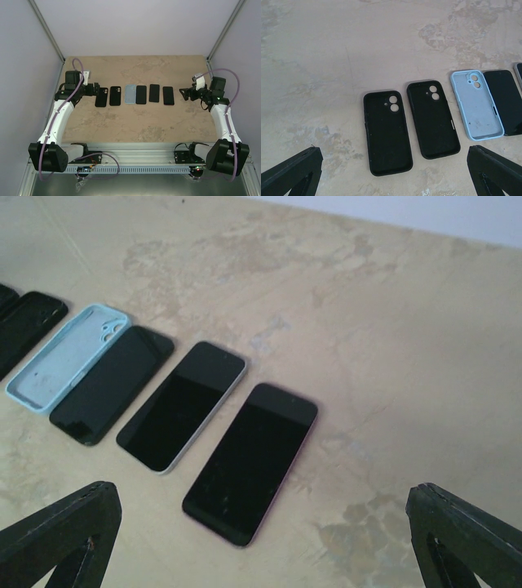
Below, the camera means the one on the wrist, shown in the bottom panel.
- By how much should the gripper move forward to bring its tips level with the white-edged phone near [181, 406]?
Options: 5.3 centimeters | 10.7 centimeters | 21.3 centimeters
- 21.3 centimeters
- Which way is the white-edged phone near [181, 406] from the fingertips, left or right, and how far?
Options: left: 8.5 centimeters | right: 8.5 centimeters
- left: 8.5 centimeters
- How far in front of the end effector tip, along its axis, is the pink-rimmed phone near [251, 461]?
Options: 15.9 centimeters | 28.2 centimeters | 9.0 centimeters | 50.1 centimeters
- 15.9 centimeters
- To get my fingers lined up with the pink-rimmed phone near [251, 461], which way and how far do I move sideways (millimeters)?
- Left: 11 millimeters
